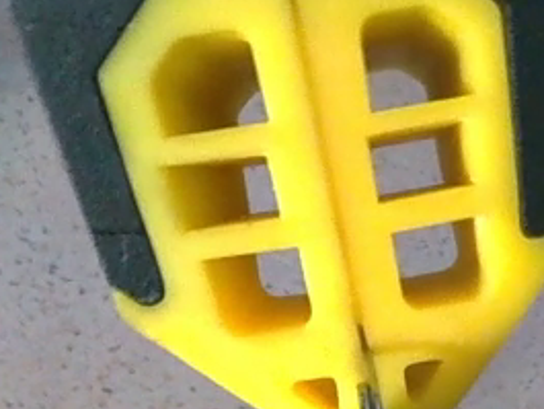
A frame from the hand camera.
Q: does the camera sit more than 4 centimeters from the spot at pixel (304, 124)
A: yes
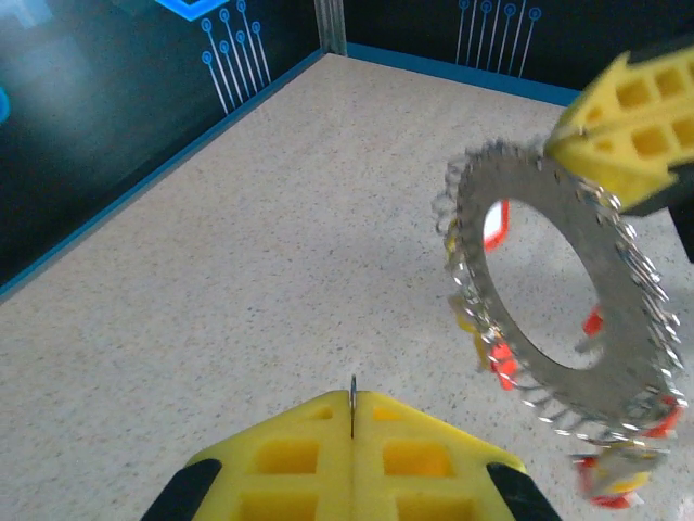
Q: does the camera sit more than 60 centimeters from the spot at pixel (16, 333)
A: no
